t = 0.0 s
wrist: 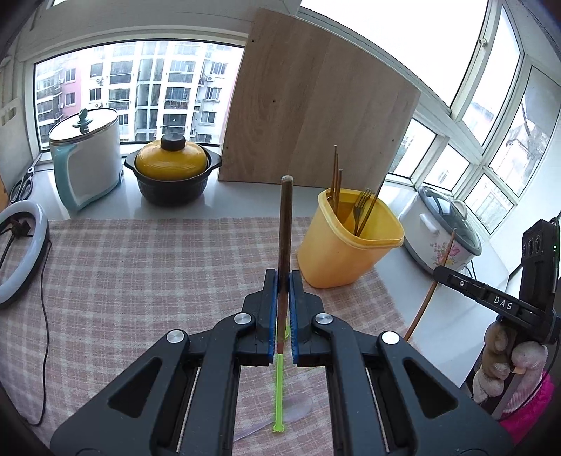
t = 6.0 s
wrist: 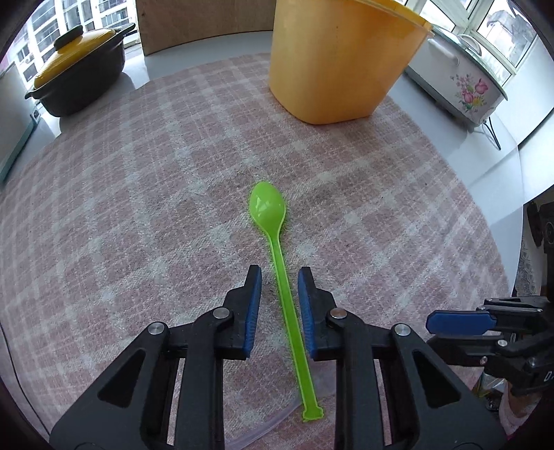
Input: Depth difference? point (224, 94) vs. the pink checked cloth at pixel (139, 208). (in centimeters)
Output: 6.1
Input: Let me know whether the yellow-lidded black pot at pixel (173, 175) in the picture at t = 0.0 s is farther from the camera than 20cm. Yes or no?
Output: Yes
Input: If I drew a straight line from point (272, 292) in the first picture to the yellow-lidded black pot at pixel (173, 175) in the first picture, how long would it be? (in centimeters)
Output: 32.3
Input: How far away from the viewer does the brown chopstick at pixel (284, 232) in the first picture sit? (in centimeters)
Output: 11.7
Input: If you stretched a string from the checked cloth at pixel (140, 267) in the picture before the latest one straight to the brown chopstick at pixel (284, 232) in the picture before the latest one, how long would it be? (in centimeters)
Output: 28.1
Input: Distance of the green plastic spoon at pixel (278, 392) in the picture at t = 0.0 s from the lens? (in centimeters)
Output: 21.6
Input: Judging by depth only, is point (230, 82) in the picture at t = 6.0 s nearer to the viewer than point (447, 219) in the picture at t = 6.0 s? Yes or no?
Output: No
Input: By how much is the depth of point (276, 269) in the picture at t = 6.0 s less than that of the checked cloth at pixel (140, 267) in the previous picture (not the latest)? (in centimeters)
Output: 14.6
